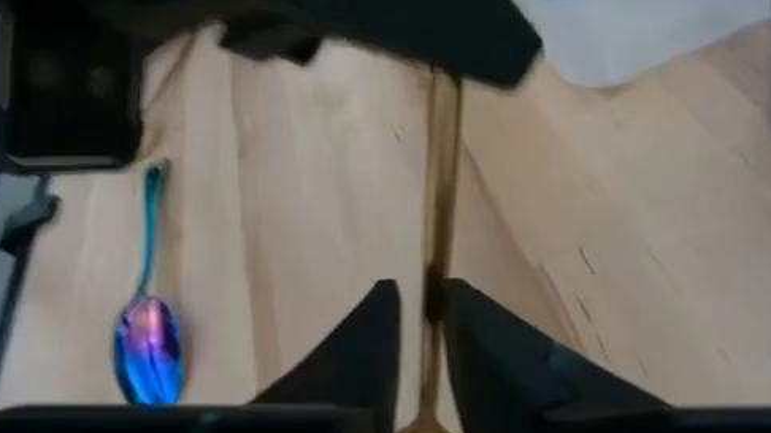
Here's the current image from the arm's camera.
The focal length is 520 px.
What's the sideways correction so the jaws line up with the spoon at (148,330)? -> From here, 134 mm to the left.
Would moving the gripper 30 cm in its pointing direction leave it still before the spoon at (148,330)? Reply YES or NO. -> NO
